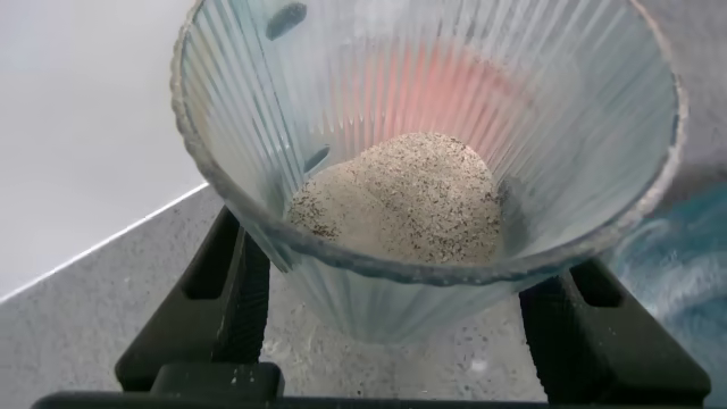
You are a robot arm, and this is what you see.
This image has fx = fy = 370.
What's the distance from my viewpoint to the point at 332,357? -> approximately 286 millimeters
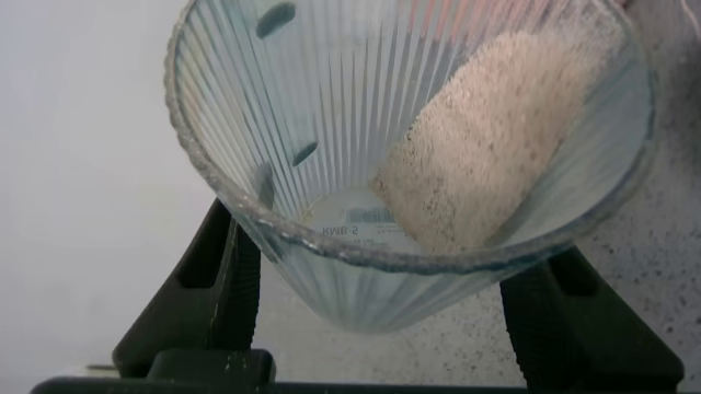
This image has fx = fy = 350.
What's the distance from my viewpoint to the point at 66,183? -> approximately 520 millimeters
